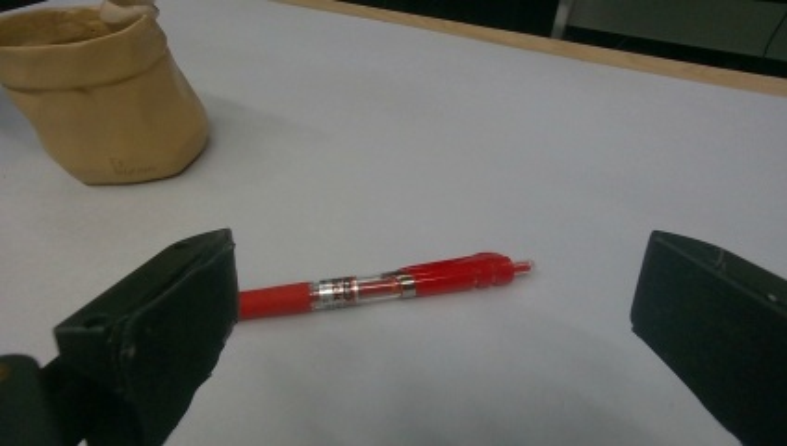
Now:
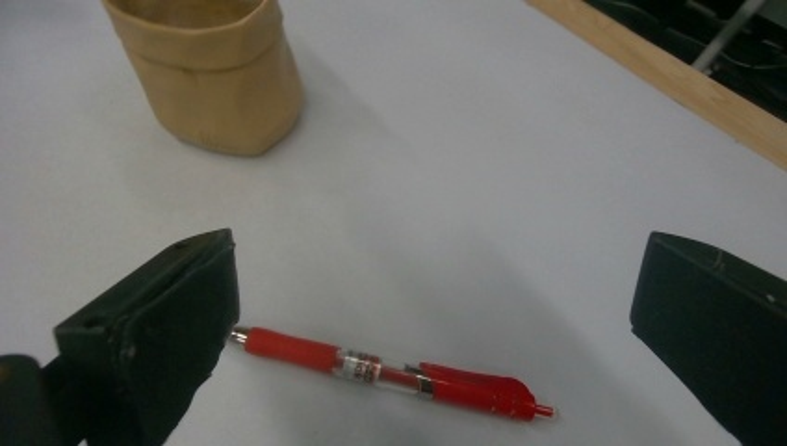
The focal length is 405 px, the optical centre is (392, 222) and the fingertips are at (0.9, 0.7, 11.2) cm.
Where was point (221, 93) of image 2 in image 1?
[123, 107]
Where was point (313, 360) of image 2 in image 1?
[288, 304]
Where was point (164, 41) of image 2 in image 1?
[48, 63]
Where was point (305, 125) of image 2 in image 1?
[217, 143]
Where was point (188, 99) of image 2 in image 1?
[89, 123]
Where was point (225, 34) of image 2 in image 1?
[111, 41]
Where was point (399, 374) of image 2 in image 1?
[378, 287]
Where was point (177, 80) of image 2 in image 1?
[72, 105]
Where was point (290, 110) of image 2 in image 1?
[198, 124]
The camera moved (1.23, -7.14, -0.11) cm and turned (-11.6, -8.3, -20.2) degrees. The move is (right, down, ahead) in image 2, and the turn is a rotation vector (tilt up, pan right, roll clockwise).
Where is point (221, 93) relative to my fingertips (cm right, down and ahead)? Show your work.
Match in image 1: (123, 107)
Lens distortion: small
With the camera's turn undone = (123, 107) rotated by (11.6, 8.3, 20.2) degrees = (248, -55)
Disparity in y = -55 - 93 = -148 px
Pixels from centre = -55 - 222 = -277 px
Depth = (focal length * move down - pixels from centre * move ahead) / disparity = (405 * (-7.14) - (-277) * (-0.11)) / (-148) = (-2891.7 - 30.47) / (-148) = -2922.17 / (-148) = 19.7 cm
Right of the camera = (x - centre x) * depth / focal length = (221 - 392) * 19.7 / 405 = -8.3 cm
Down from the camera = (y - centre y) * depth / focal length = (93 - 222) * 19.7 / 405 = -6.3 cm
From the fingertips = (right, down, depth) - fingertips = (-8.3, -6.3, 19.7) - (0.9, 0.7, 11.2) = (-9.2, -7.0, 8.5) cm
Between the fingers? no
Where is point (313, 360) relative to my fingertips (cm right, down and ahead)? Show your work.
Match in image 1: (288, 304)
Lens distortion: small
With the camera's turn undone = (288, 304) rotated by (11.6, 8.3, 20.2) degrees = (342, 192)
Disparity in y = 192 - 360 = -168 px
Pixels from centre = 192 - 222 = -30 px
Depth = (focal length * move down - pixels from centre * move ahead) / disparity = (405 * (-7.14) - (-30) * (-0.11)) / (-168) = (-2891.7 - 3.3) / (-168) = -2895 / (-168) = 17.2 cm
Right of the camera = (x - centre x) * depth / focal length = (313 - 392) * 17.2 / 405 = -3.4 cm
Down from the camera = (y - centre y) * depth / focal length = (360 - 222) * 17.2 / 405 = 5.9 cm
From the fingertips = (right, down, depth) - fingertips = (-3.4, 5.9, 17.2) - (0.9, 0.7, 11.2) = (-4.3, 5.2, 6.0) cm
Between the fingers? no
